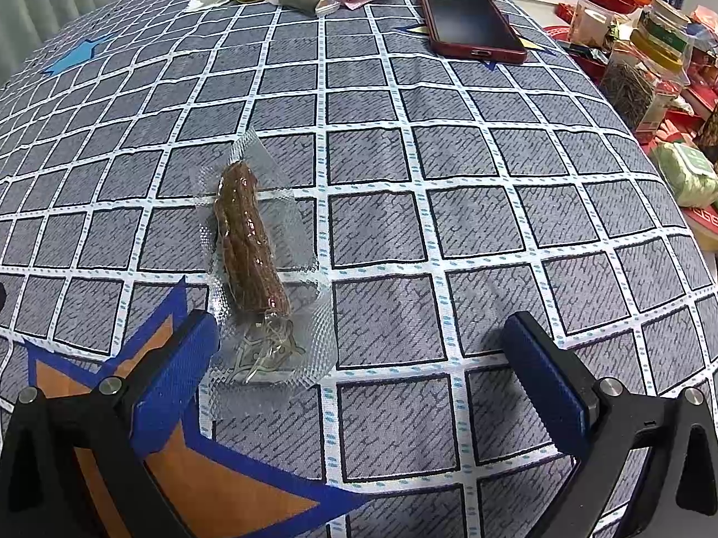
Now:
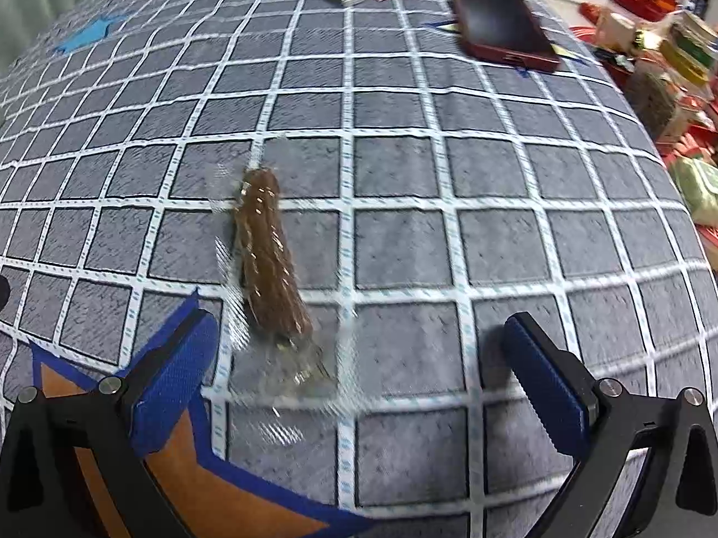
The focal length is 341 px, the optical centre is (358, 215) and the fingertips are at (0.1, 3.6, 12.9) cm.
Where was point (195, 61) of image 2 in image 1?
[178, 75]
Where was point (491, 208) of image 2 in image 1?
[460, 186]
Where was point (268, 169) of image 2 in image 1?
[243, 164]
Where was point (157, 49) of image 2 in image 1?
[142, 66]
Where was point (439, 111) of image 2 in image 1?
[408, 105]
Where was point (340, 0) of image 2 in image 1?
[313, 11]
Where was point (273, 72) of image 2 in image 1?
[251, 80]
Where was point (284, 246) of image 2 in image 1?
[260, 232]
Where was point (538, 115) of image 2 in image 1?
[505, 103]
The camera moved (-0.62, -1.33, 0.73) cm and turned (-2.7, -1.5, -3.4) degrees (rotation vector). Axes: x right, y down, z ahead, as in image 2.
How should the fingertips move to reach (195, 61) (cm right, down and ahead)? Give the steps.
Same point in image 1: (178, 75)
Lens distortion: too large to triangulate
Estimated depth ~ 20.2 cm
Right of the camera ~ -11.4 cm
Down from the camera ~ -10.8 cm
Offset = (right, down, depth) - fingertips = (-11.4, -10.8, 20.2) - (0.1, 3.6, 12.9) = (-11.5, -14.4, 7.3) cm
Between the fingers? no
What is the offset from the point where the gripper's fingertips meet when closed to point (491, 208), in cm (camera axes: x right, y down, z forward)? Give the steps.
Same point in image 1: (460, 186)
Lens distortion: small
With the camera's turn undone = (460, 186) rotated by (2.7, 1.5, 3.4) degrees = (472, 176)
Shift in y = 176 - 208 = -32 px
Pixels from centre = 176 - 215 = -39 px
Depth = (focal length * move down - pixels from centre * move ahead) / shift = (341 * (-1.33) - (-39) * 0.73) / (-32) = (-453.53 - (-28.47)) / (-32) = -425.06 / (-32) = 13.3 cm
Right of the camera ~ 5.5 cm
Down from the camera ~ -0.3 cm
Offset = (right, down, depth) - fingertips = (5.5, -0.3, 13.3) - (0.1, 3.6, 12.9) = (5.4, -3.9, 0.4) cm
Between the fingers? no
